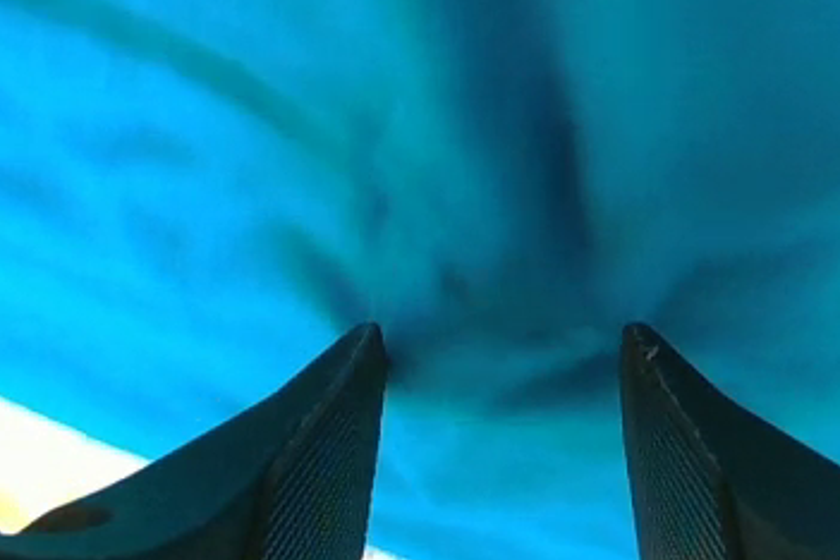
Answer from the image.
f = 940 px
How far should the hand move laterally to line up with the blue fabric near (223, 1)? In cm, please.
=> left by 4.0
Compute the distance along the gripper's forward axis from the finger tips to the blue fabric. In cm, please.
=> 3.2
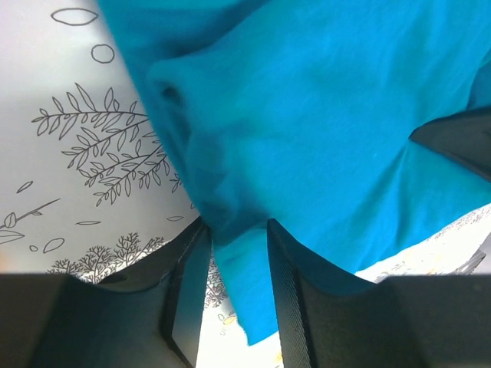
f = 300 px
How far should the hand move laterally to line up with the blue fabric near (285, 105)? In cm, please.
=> right by 2.1
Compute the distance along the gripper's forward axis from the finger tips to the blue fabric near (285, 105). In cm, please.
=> 2.6
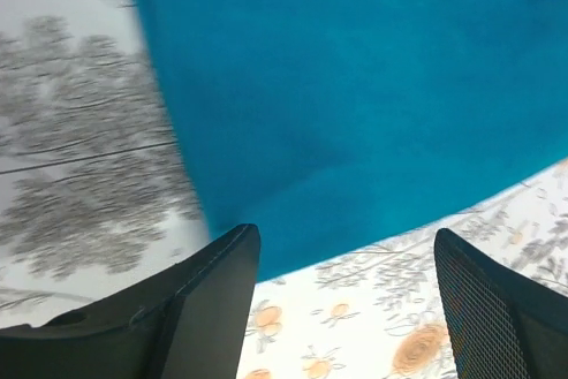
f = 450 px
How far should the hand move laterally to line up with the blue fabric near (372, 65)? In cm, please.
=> right by 1.1
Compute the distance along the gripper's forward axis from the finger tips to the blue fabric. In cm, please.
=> 6.0
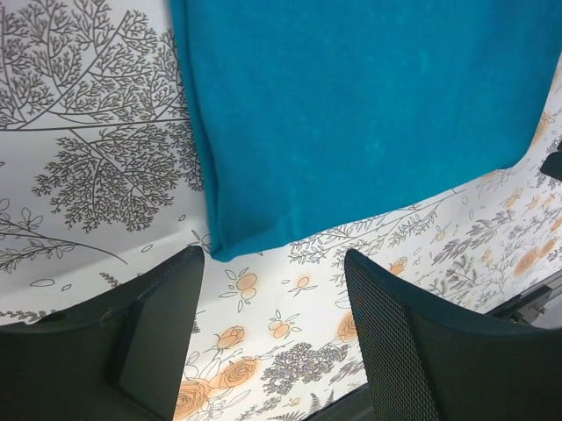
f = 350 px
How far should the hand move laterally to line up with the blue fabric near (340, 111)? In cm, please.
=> right by 3.1
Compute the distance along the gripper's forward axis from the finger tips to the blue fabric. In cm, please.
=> 5.2
